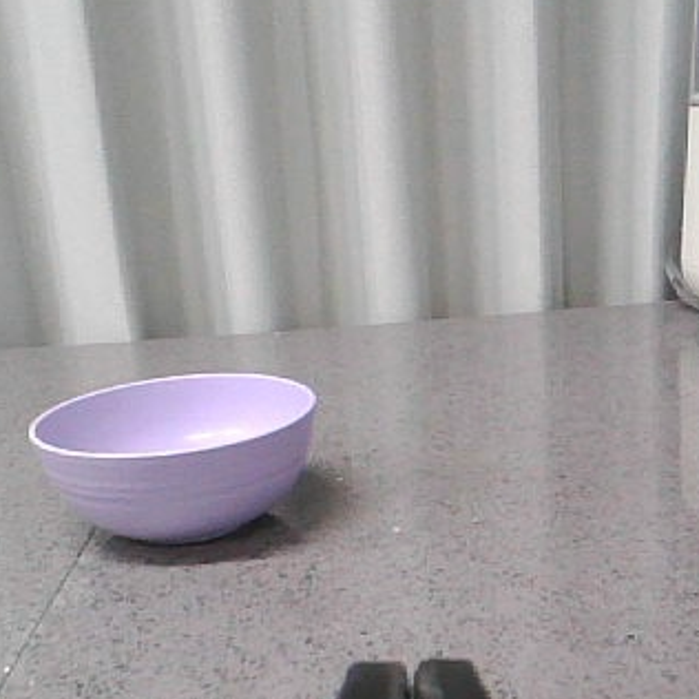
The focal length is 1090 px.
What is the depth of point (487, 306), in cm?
101.0
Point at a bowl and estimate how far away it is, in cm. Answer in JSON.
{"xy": [171, 458], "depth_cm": 47.0}
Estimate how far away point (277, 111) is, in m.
0.94
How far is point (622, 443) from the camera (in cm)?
62.6
